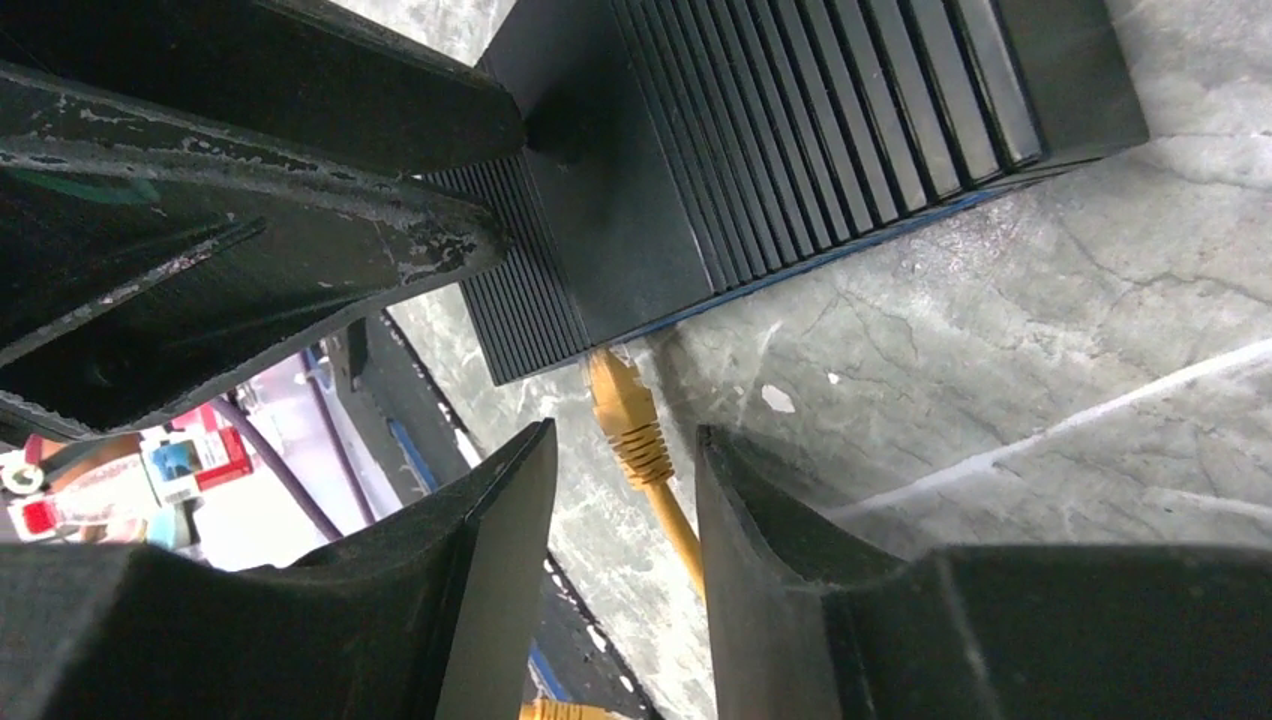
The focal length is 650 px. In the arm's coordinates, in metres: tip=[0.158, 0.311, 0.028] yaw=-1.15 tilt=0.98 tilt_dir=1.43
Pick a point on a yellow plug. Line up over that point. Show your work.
Yellow plug: at (624, 411)
Going straight down, the gripper lands at: (622, 438)
Gap right in the picture ≈ 0.003 m
Gap up in the picture ≈ 0.009 m
Picture right, in the arm's axes = (cos(yaw), sin(yaw)) = (cos(-1.15), sin(-1.15)) = (0.408, -0.913)
Picture up, in the arm's axes = (-sin(yaw), cos(yaw)) = (0.913, 0.408)
Move = gap right × picture right + gap up × picture up = 0.003 × (0.408, -0.913) + 0.009 × (0.913, 0.408) = (0.009, 0.001) m
Goal = tip + move = (0.158, 0.311) + (0.009, 0.001) = (0.167, 0.312) m
Distance to move = √(0.009² + 0.001²) = 0.009 m
Lined up before the move (within 0.02 m)? 0.009 < 0.02, so yes
